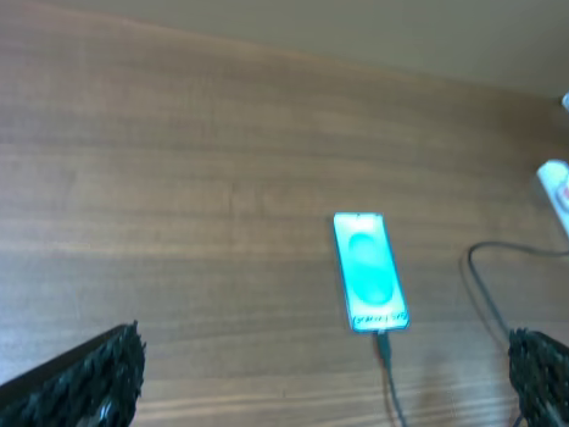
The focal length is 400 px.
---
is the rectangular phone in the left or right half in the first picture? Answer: right
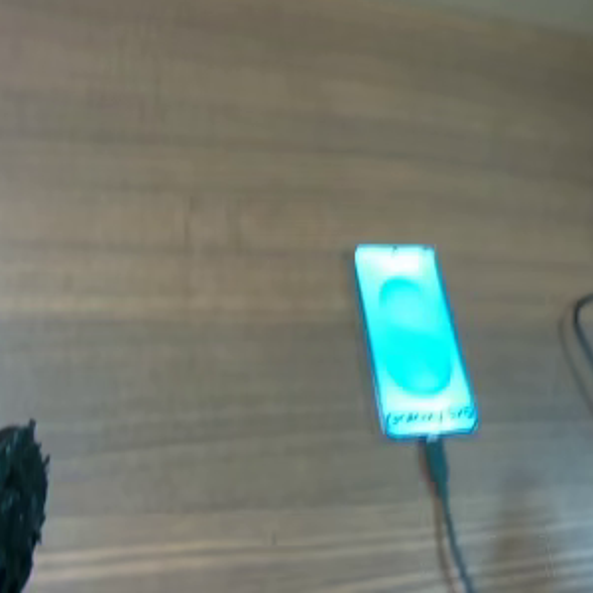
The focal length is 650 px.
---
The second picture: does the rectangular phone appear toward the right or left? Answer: right
